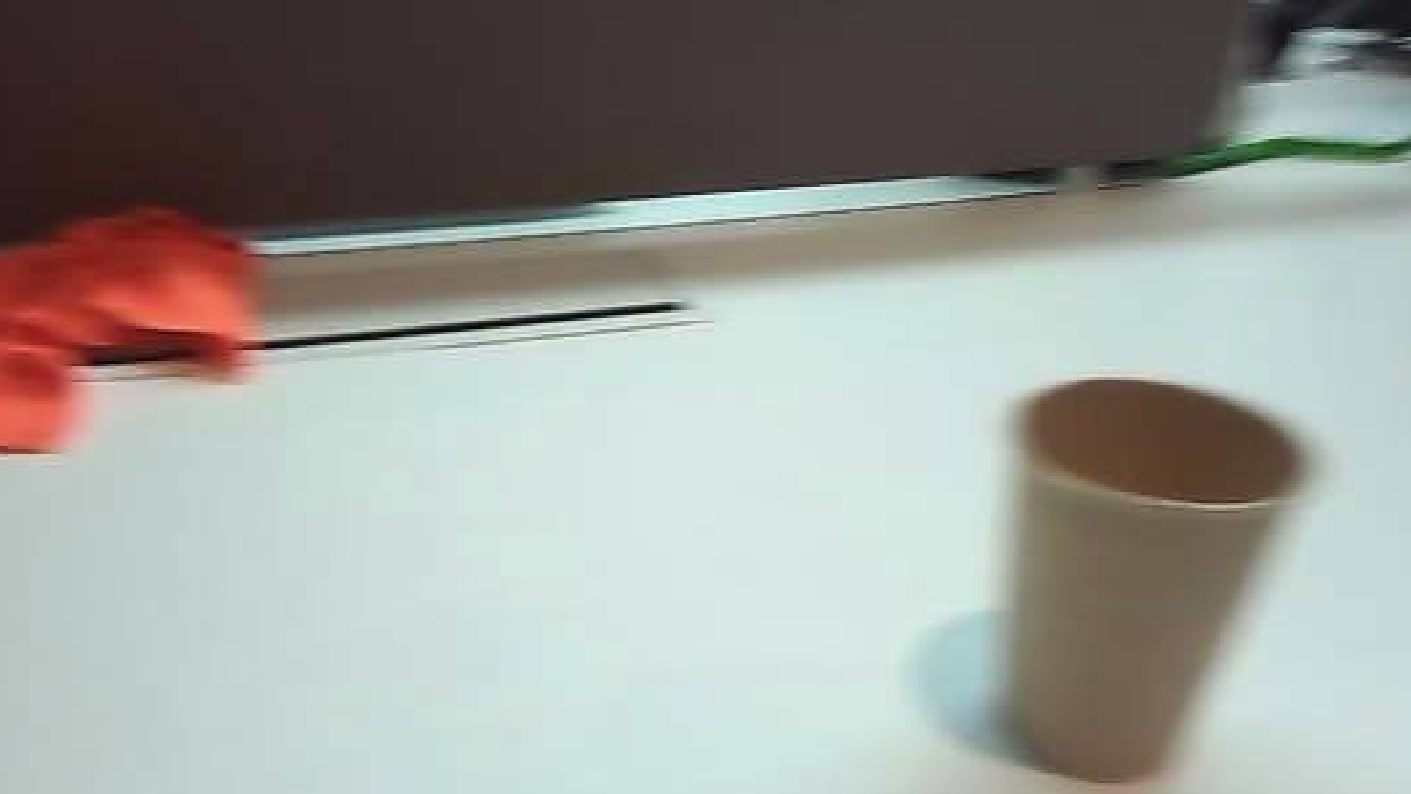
How long is the cup, as best you can tell? A rough figure will do. -> 11 centimeters
Range to the cup? A rough figure will do. -> 29 centimeters
